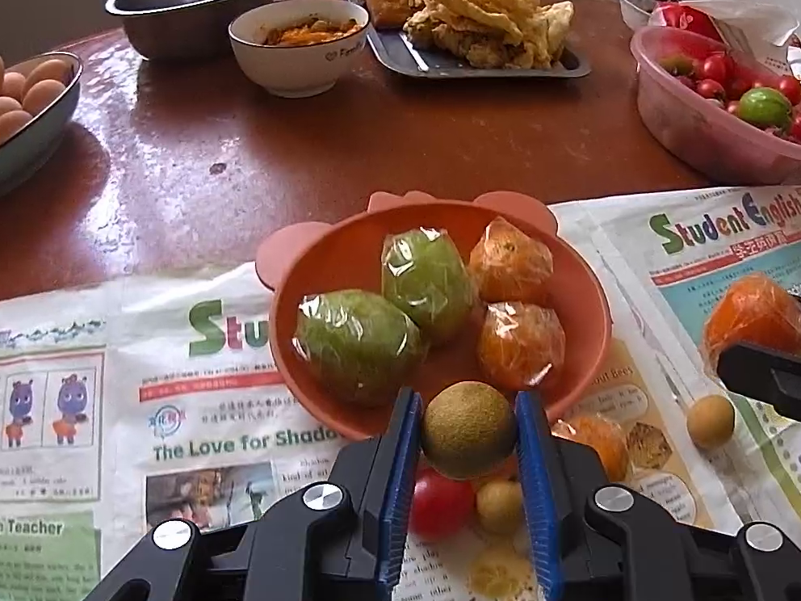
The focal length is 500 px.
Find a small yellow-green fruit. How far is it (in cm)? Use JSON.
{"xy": [467, 428], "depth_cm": 10.8}
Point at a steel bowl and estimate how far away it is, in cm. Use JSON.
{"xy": [176, 13], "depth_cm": 31.4}
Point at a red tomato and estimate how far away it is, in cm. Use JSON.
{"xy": [441, 502], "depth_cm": 16.7}
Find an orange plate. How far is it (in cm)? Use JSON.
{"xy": [342, 257], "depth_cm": 23.8}
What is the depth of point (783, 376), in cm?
12.8
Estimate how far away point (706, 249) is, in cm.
30.8
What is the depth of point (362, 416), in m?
0.193
